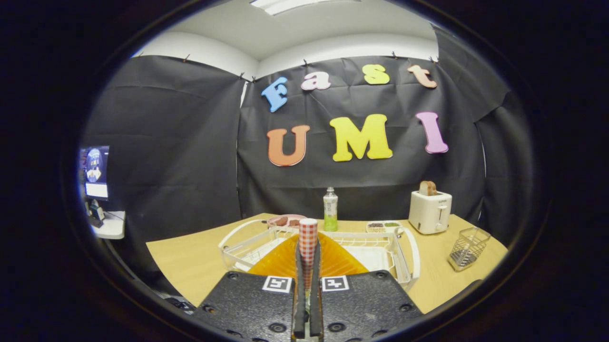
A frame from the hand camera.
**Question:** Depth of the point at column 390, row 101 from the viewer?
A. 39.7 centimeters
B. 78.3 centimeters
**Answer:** B.

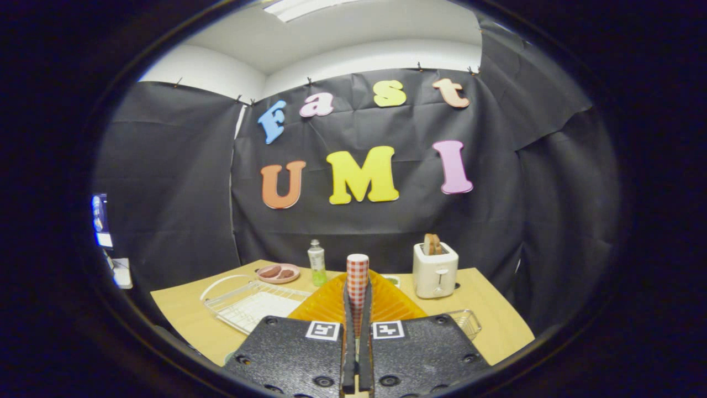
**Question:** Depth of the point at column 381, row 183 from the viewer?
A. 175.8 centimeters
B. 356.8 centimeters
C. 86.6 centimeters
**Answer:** C.

